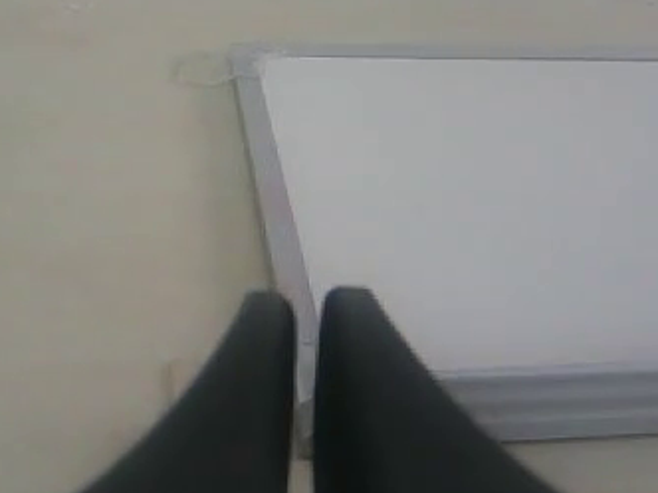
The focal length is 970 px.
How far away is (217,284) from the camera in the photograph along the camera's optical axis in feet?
1.377

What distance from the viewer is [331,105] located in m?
0.542

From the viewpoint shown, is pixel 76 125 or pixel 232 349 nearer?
pixel 232 349

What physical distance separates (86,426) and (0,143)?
19.3 centimetres

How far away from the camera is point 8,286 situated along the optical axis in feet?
1.331

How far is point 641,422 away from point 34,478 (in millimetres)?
221

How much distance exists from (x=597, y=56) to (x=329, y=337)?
0.567 m

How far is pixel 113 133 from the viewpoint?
505 millimetres

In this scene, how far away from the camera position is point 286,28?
62.6cm

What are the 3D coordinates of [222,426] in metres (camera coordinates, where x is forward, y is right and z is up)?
(0.084, -0.009, -0.015)

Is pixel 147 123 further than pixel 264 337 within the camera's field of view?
Yes

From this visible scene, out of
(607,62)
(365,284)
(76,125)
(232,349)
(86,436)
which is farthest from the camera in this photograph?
(607,62)

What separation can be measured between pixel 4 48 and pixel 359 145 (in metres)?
0.224

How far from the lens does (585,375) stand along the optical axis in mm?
394

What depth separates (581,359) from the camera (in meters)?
0.402

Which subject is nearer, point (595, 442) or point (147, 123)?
point (595, 442)

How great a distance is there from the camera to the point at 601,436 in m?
0.376

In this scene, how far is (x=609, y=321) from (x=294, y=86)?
230mm

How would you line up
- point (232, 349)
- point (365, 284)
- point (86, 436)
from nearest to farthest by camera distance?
point (232, 349) < point (86, 436) < point (365, 284)

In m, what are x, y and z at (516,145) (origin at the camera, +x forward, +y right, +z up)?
(0.530, 0.102, 0.055)

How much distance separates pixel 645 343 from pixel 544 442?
7.4 cm

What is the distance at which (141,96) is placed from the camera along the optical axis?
0.539 meters

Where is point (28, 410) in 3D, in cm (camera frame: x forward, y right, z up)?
(35.7, -10.8, -5.8)
